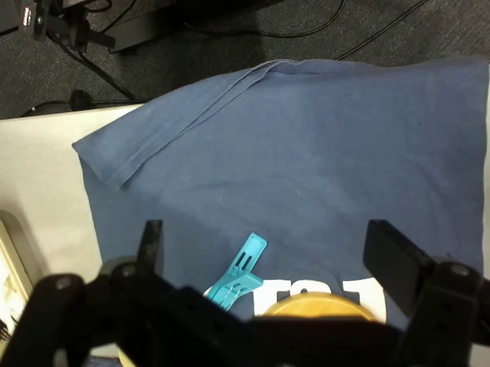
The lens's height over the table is 43.0cm.
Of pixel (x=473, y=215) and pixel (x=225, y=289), pixel (x=473, y=215) is lower.
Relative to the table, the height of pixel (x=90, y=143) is 2.9cm.
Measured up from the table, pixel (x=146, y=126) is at 1.6cm.
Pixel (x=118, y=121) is 2.0cm above the table.
